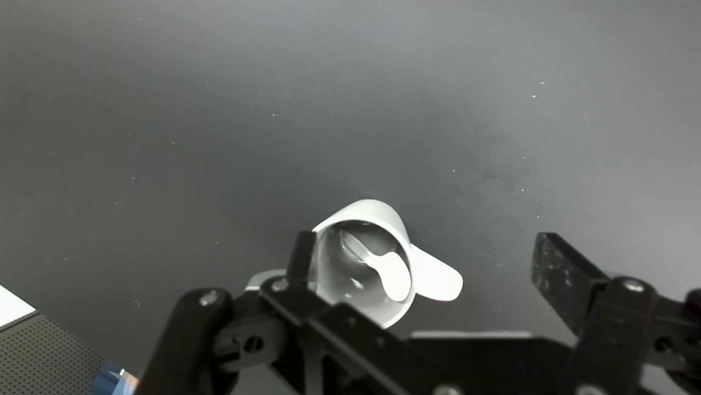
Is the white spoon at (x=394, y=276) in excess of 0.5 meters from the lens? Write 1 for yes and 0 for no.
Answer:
0
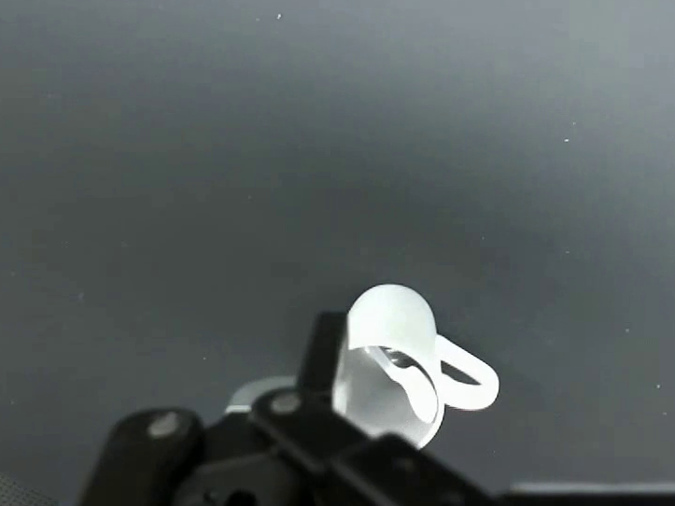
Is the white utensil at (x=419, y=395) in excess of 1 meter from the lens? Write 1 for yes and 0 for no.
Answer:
0
